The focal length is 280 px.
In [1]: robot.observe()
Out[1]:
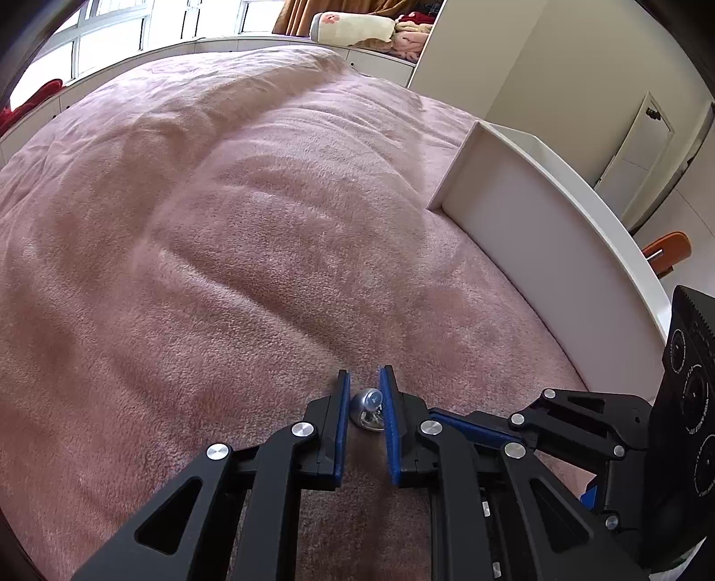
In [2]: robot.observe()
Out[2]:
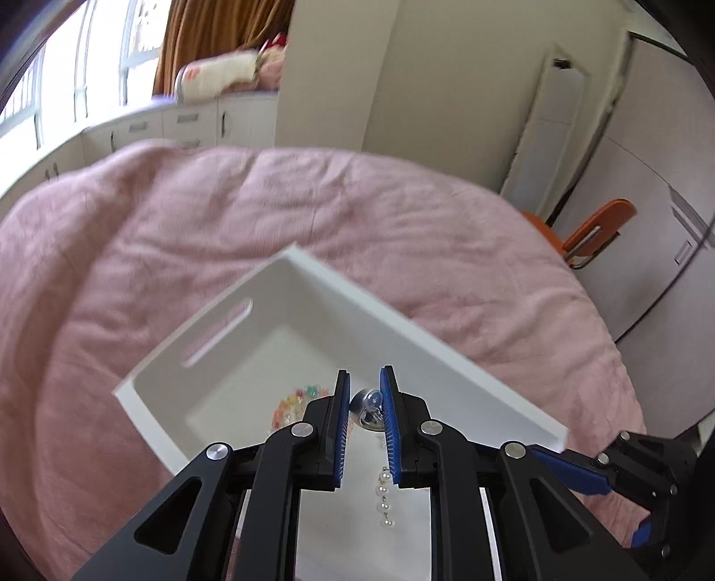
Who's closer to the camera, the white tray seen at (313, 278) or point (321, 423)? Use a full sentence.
Out of the white tray seen at (313, 278) and point (321, 423), closest to the camera is point (321, 423).
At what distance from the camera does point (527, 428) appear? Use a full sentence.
Point (527, 428) sits 17.4 cm from the camera.
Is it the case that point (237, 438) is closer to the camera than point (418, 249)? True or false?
True.
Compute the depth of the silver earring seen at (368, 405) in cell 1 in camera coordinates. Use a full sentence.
Judging by eye, the silver earring seen at (368, 405) in cell 1 is 11.5 cm from the camera.
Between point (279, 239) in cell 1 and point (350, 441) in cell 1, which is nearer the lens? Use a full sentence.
Between point (279, 239) in cell 1 and point (350, 441) in cell 1, the nearer to the camera turns out to be point (350, 441) in cell 1.
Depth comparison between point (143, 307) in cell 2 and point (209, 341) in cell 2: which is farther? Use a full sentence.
Of point (143, 307) in cell 2 and point (209, 341) in cell 2, the more remote from the camera is point (143, 307) in cell 2.
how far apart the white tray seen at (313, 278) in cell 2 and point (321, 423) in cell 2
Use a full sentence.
Taking depth into account, the white tray seen at (313, 278) in cell 2 and point (321, 423) in cell 2 are 14.2 cm apart.
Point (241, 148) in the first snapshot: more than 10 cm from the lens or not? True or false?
True.
